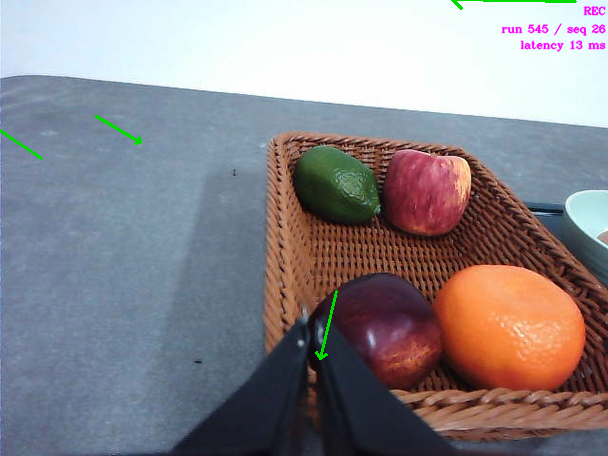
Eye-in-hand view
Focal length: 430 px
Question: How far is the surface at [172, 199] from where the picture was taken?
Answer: 399 millimetres

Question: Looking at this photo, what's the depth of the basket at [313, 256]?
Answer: 334 millimetres

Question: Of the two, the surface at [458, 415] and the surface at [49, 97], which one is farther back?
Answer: the surface at [49, 97]

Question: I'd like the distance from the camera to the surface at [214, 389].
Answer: 238 millimetres

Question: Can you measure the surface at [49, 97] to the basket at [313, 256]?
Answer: 476 millimetres

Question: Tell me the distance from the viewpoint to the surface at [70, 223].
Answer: 349 millimetres

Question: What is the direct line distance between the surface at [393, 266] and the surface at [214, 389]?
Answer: 164 millimetres

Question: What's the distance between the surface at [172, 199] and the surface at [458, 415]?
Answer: 313 millimetres

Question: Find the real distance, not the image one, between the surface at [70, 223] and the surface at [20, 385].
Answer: 156 millimetres

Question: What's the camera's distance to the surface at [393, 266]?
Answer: 337 millimetres

